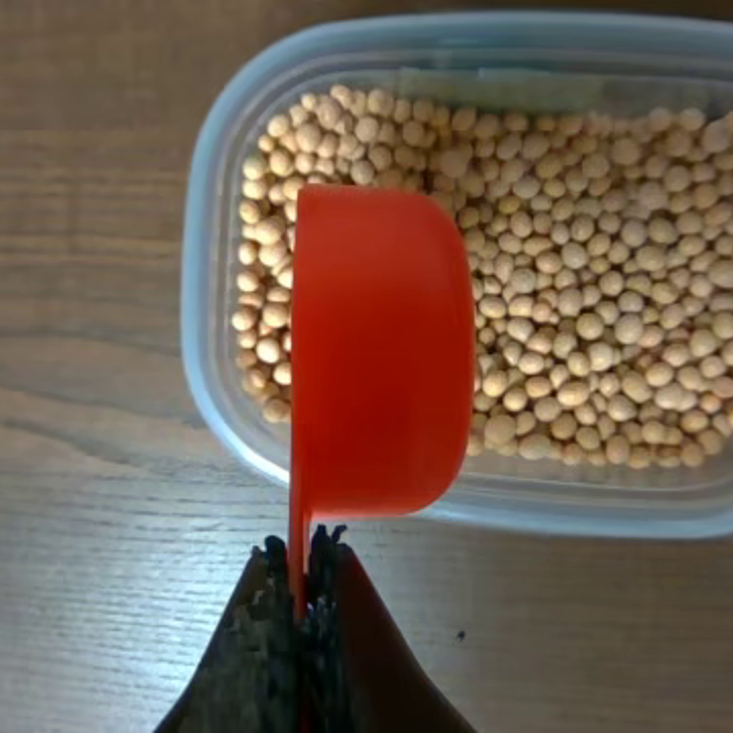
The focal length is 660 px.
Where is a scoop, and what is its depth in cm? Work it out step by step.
Position in the image: (381, 273)
Endpoints: (291, 400), (470, 402)
Size in the image = √((470 - 291)² + (402 - 400)²) = 179 px
Physical size ≈ 2.6 cm
Depth = focal length · physical size / size in the image = 660 · 2.6 / 179 = 9.6 cm
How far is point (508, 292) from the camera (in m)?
0.190
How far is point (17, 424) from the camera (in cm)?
25.7
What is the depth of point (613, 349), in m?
0.178
